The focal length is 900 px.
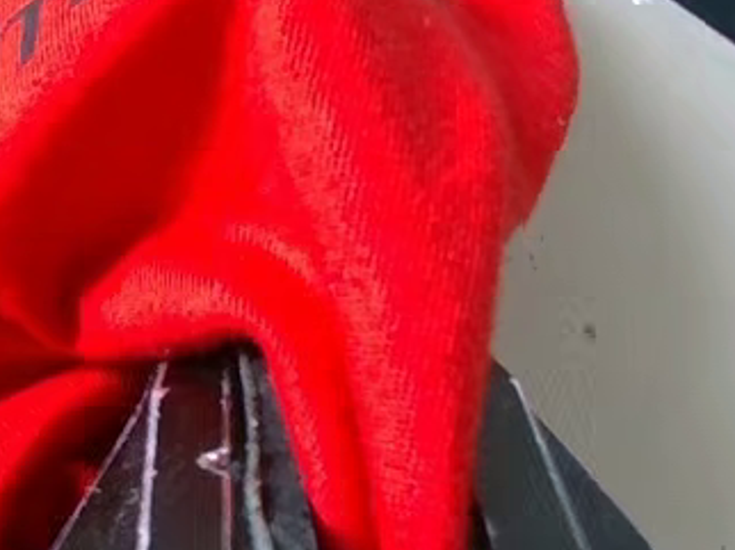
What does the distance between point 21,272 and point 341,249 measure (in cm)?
3.6

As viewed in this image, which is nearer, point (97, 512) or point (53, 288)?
point (97, 512)

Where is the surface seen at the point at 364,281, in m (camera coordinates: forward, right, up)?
(0.064, 0.000, -0.001)

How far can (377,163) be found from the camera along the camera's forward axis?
67mm

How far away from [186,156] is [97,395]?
0.080 ft

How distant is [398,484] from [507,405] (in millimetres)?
15

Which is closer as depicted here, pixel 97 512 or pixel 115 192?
pixel 97 512

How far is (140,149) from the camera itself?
8.2 centimetres

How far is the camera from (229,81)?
0.08 meters

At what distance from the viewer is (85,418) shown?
0.268 ft

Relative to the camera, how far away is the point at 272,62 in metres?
0.07

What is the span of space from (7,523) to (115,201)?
0.102ft

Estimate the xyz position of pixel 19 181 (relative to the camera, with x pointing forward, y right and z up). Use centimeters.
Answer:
(7.9, -3.2, 0.9)

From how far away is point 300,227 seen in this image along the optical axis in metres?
0.07

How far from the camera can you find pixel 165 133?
81 mm

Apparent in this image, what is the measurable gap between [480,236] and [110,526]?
3.4 cm

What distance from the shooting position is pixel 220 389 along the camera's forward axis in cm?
7.3

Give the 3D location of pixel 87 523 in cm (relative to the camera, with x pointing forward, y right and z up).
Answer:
(6.2, -2.0, -1.8)

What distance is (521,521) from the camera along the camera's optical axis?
0.06 m
